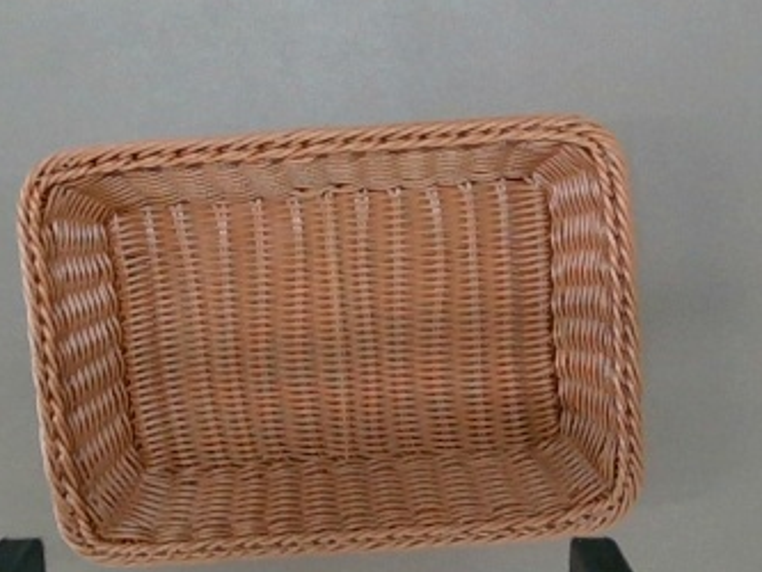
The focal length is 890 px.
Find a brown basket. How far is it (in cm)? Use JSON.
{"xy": [321, 339], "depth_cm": 55.8}
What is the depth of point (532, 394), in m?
0.56
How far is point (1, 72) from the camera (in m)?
0.55
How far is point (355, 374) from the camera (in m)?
0.56
